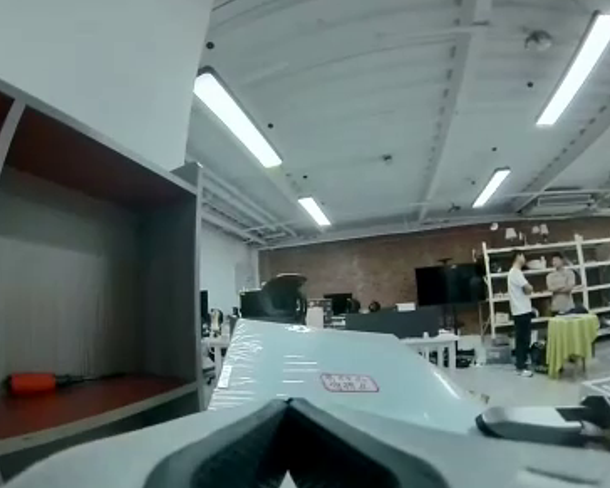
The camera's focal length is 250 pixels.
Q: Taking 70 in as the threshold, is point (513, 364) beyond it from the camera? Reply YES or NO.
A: YES
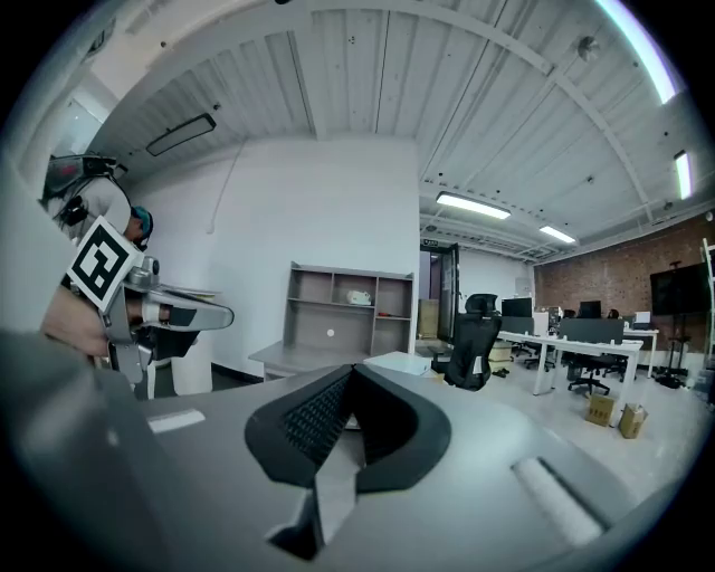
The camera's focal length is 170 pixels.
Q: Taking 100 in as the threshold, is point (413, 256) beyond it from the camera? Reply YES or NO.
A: NO
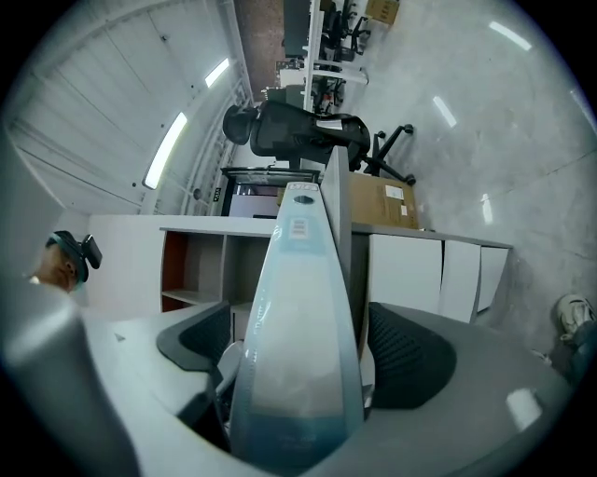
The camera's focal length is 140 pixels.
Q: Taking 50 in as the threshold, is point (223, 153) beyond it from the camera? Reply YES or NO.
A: YES
